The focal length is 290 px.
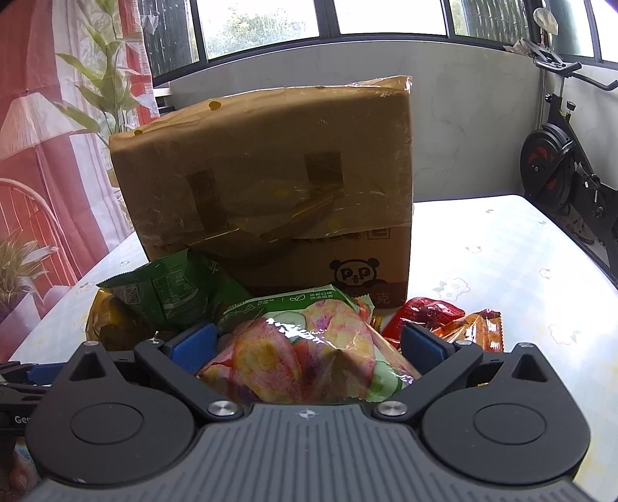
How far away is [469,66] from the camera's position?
117.7 centimetres

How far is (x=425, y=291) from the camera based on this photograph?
12.12 inches

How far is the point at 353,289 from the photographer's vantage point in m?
0.286

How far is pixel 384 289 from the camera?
0.281 meters

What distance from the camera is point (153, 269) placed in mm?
221

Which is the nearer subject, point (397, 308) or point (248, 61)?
point (397, 308)

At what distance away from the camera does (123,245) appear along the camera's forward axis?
22.95 inches

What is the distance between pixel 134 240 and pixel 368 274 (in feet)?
1.859

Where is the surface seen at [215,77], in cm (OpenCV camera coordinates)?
(-50.0, -96.5, 127.7)

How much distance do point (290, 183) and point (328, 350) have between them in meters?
0.166

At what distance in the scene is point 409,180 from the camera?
22.0cm

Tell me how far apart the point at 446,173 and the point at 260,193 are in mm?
1634

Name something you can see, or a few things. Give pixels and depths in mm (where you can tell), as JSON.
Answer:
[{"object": "taped cardboard box", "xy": [270, 185], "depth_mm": 236}, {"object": "multicoloured vegetable-crisp bag", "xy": [301, 350], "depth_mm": 101}, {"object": "exercise bike", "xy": [560, 173]}, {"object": "green bag", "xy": [174, 294], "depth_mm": 222}]

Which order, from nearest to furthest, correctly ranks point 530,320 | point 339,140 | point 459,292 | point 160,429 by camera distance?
point 160,429, point 339,140, point 530,320, point 459,292

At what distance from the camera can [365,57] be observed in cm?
122.0

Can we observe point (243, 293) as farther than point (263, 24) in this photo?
No

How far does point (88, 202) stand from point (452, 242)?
76.4cm

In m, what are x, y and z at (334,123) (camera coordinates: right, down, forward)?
(0.020, -0.100, 0.201)
